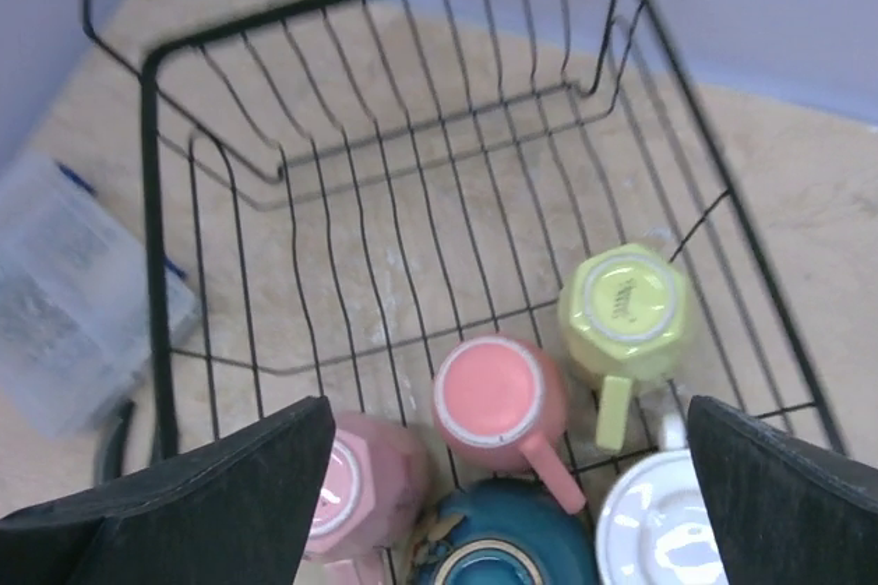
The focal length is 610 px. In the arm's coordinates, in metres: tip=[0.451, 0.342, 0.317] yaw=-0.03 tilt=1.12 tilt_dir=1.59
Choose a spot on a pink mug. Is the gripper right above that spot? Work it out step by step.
Pink mug: at (500, 400)
Spot straight below the gripper: (542, 456)
Offset right in the picture ≈ -0.021 m
Offset up in the picture ≈ 0.027 m
Picture right, in the arm's axes = (cos(yaw), sin(yaw)) = (cos(-0.03), sin(-0.03)) = (1.000, -0.030)
Picture up, in the arm's axes = (-sin(yaw), cos(yaw)) = (0.030, 1.000)
Move = offset right × picture right + offset up × picture up = -0.021 × (1.000, -0.030) + 0.027 × (0.030, 1.000) = (-0.020, 0.028) m
New position = tip + move = (0.451, 0.342) + (-0.020, 0.028) = (0.431, 0.370) m
Distance to move = √((-0.020)² + 0.028²) = 0.034 m
Lined up (within 0.02 m)? 0.034 ≥ 0.02, so no
